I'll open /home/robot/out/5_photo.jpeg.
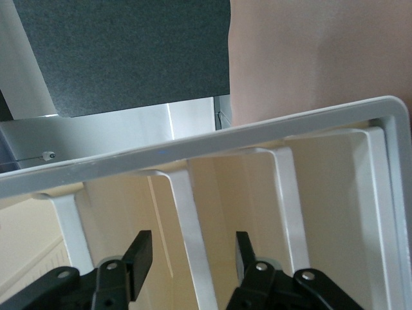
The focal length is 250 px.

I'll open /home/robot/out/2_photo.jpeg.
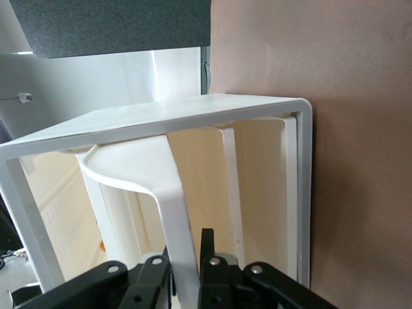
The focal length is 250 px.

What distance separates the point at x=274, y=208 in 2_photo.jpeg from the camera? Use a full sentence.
In camera coordinates, the point at x=274, y=208 in 2_photo.jpeg has a depth of 0.32 m.
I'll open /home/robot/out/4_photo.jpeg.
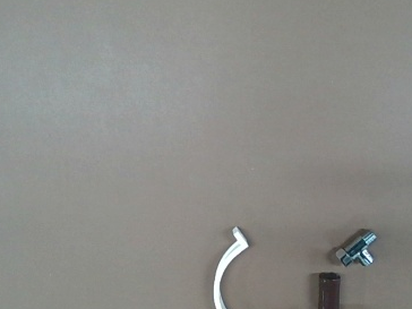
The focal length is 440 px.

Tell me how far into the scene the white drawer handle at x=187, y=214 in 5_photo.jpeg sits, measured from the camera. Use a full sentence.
Judging by eye, the white drawer handle at x=187, y=214 in 5_photo.jpeg is 0.15 m from the camera.
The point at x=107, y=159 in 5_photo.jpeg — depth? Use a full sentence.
The camera sees the point at x=107, y=159 in 5_photo.jpeg at a depth of 0.14 m.
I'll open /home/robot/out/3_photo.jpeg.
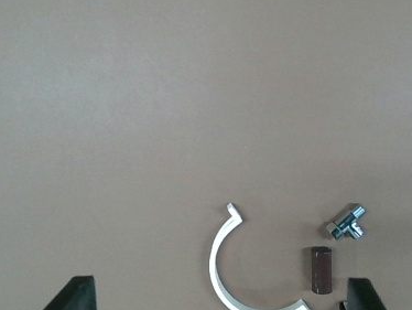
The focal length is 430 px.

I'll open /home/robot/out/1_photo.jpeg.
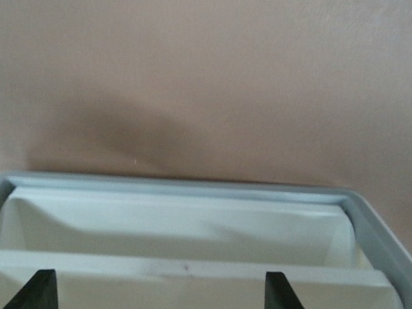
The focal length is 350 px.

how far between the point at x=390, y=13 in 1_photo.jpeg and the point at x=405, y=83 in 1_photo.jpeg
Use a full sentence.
The vector from the point at x=390, y=13 in 1_photo.jpeg to the point at x=405, y=83 in 1_photo.jpeg has a length of 0.05 m.
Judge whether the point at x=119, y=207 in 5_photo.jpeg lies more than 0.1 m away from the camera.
yes
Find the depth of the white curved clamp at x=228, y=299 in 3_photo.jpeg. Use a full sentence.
The z-distance from the camera to the white curved clamp at x=228, y=299 in 3_photo.jpeg is 0.61 m.
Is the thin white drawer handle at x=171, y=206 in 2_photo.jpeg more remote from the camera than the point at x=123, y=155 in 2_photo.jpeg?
no
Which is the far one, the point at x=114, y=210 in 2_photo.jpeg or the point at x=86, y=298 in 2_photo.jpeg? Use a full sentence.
Of the pair the point at x=114, y=210 in 2_photo.jpeg and the point at x=86, y=298 in 2_photo.jpeg, the one farther out is the point at x=114, y=210 in 2_photo.jpeg.
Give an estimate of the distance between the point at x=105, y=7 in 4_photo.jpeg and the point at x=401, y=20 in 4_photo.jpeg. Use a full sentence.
Taking depth into account, the point at x=105, y=7 in 4_photo.jpeg and the point at x=401, y=20 in 4_photo.jpeg are 0.38 m apart.
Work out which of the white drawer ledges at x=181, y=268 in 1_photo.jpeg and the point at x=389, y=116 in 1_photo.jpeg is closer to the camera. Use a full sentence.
Between the white drawer ledges at x=181, y=268 in 1_photo.jpeg and the point at x=389, y=116 in 1_photo.jpeg, the one closer to the camera is the white drawer ledges at x=181, y=268 in 1_photo.jpeg.
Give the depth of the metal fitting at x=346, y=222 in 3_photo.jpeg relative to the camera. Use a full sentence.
The metal fitting at x=346, y=222 in 3_photo.jpeg sits 0.59 m from the camera.
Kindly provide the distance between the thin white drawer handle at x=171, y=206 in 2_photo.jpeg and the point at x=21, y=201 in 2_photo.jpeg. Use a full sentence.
A string stretched from the thin white drawer handle at x=171, y=206 in 2_photo.jpeg to the point at x=21, y=201 in 2_photo.jpeg would measure 0.18 m.
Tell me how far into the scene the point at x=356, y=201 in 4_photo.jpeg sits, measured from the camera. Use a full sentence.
Measured from the camera, the point at x=356, y=201 in 4_photo.jpeg is 0.58 m away.
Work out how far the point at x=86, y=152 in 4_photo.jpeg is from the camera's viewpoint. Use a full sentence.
Relative to the camera, the point at x=86, y=152 in 4_photo.jpeg sits at a depth of 0.61 m.
